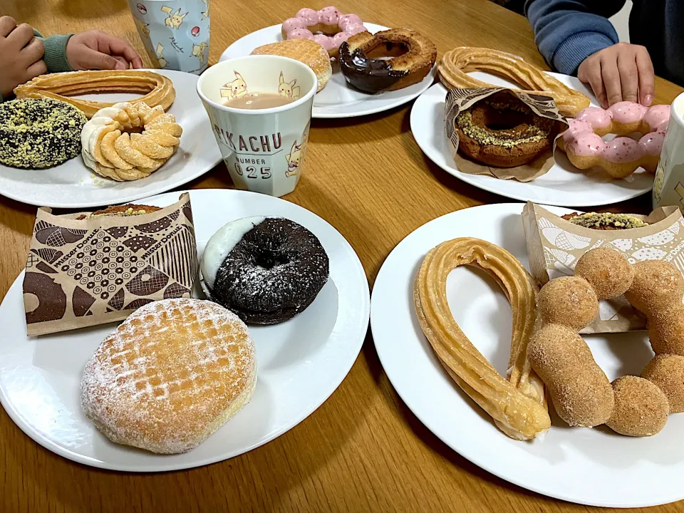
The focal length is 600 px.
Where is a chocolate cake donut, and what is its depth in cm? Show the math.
Location: (263, 269)
Edges: (200, 268), (327, 269)
Span in the image = √((327 − 200)² + (269 − 268)²) = 127 px
Actual span ≈ 7.6 cm
Distance from the camera = focal length × actual span ÷ span in the image = 600 × 7.6 ÷ 127 = 35.9 cm
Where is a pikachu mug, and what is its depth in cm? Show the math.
Location: (264, 129)
Edges: (250, 56), (273, 194)
Span in the image = √((273 − 250)² + (194 − 56)²) = 140 px
Actual span ≈ 10.0 cm
Distance from the camera = focal length × actual span ÷ span in the image = 600 × 10.0 ÷ 140 = 42.9 cm
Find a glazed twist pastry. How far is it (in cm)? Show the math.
Location: (459, 350)
Edges: (447, 242), (526, 439)
Span in the image = √((526 − 447)² + (439 − 242)²) = 212 px
Actual span ≈ 12.2 cm
Distance from the camera = focal length × actual span ÷ span in the image = 600 × 12.2 ÷ 212 = 34.5 cm
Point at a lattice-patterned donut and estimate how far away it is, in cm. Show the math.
Location: (169, 375)
Edges: (88, 417), (248, 334)
Span in the image = √((248 − 88)² + (417 − 334)²) = 180 px
Actual span ≈ 9.2 cm
Distance from the camera = focal length × actual span ÷ span in the image = 600 × 9.2 ÷ 180 = 30.7 cm
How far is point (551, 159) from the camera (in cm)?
48.3
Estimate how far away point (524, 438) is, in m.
0.31
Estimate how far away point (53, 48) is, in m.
0.58
